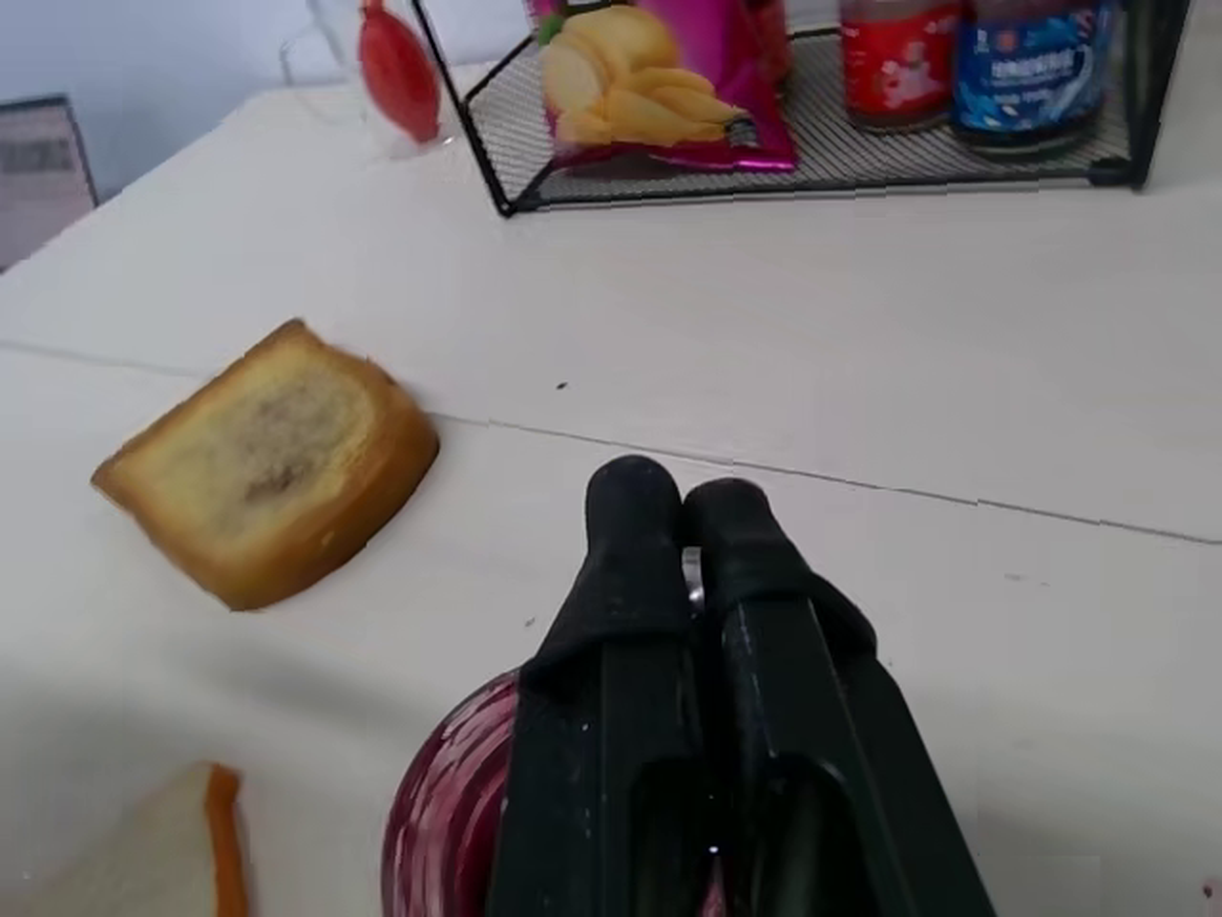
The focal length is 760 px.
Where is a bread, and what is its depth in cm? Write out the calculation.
Pixel: (277, 469)
Edges: (175, 562), (372, 365)
Span in pixels = √((372 − 175)² + (562 − 365)²) = 279 px
Real span ≈ 10.4 cm
Depth = focal length × real span / span in pixels = 760 × 10.4 / 279 = 28.3 cm
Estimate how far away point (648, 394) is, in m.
0.281
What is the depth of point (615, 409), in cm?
28.0
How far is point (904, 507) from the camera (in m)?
0.217
